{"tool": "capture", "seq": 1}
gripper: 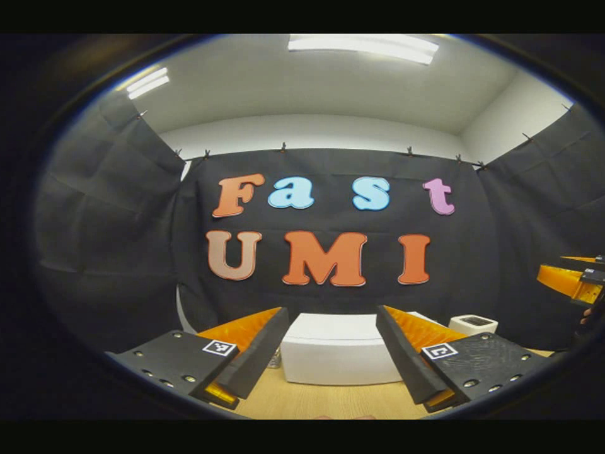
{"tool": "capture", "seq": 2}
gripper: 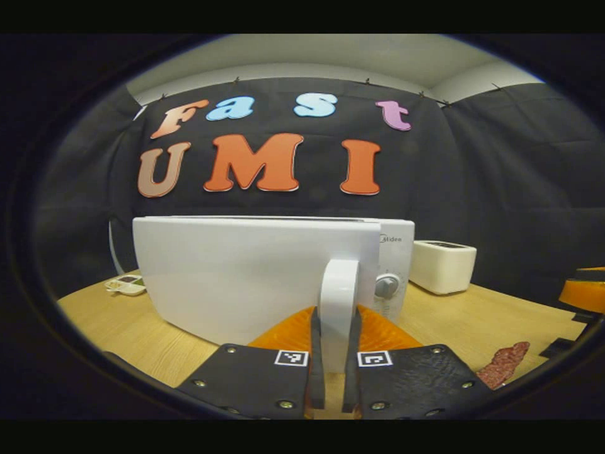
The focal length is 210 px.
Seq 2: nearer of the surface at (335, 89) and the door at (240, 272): door at (240, 272)
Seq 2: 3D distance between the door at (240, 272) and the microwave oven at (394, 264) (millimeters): 201
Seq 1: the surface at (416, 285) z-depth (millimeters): 745
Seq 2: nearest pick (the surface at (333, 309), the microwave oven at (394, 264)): surface at (333, 309)
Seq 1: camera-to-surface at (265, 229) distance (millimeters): 1021
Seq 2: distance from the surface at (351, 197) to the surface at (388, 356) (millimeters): 781
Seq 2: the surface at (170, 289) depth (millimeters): 201
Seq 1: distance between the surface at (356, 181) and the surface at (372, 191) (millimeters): 104
